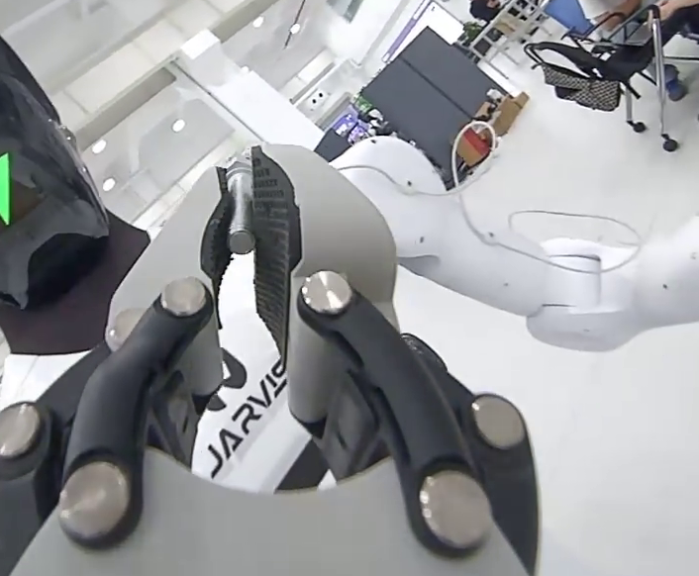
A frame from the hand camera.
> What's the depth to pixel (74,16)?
Relative to the camera, pixel (74,16) sits at a depth of 3759 mm.
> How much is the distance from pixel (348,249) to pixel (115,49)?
Taking depth into account, pixel (348,249) and pixel (115,49) are 5379 mm apart.
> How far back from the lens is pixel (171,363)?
The distance between the lens and pixel (171,363) is 79 mm.
